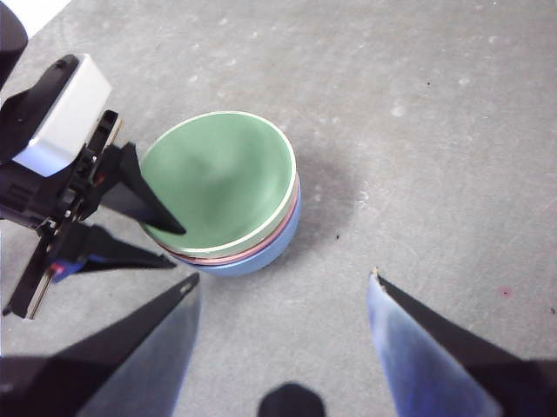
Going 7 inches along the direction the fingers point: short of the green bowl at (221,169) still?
Yes
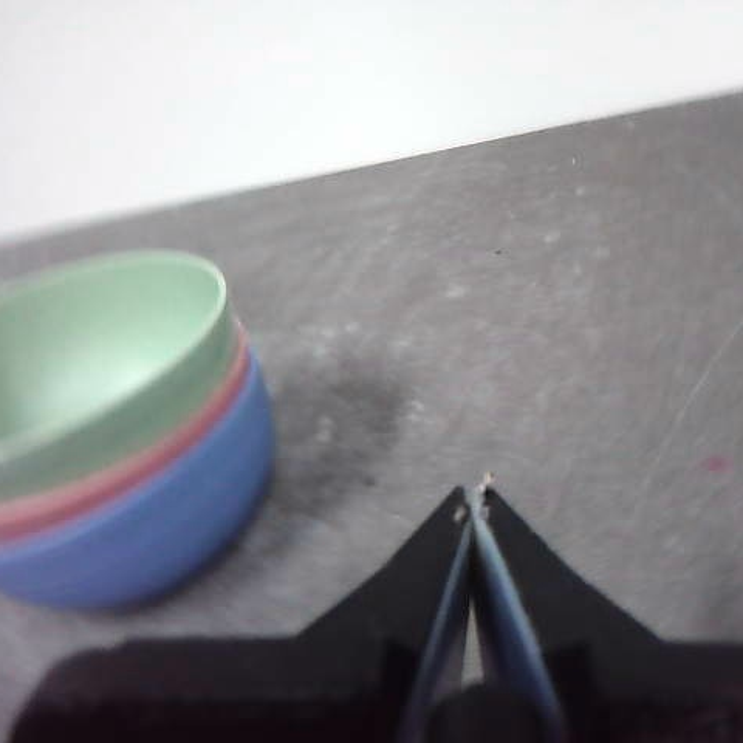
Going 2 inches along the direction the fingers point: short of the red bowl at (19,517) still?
Yes
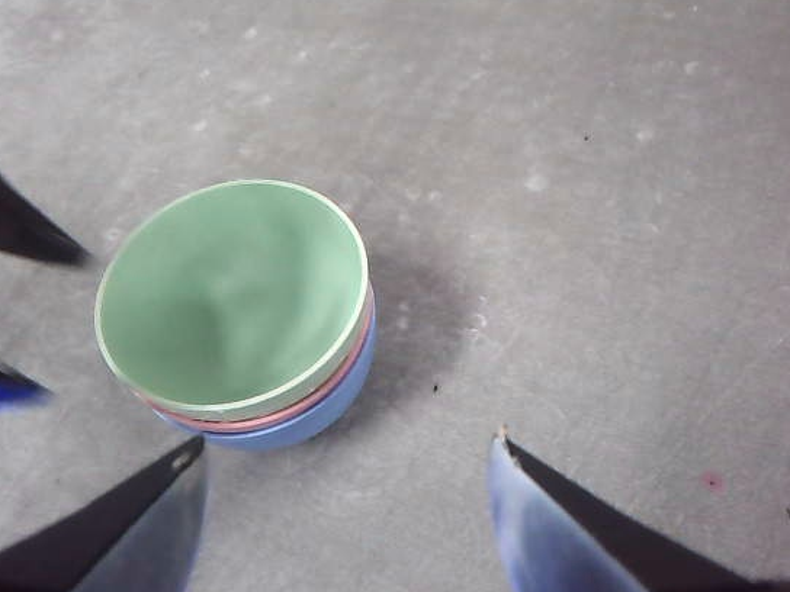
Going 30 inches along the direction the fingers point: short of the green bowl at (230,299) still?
No
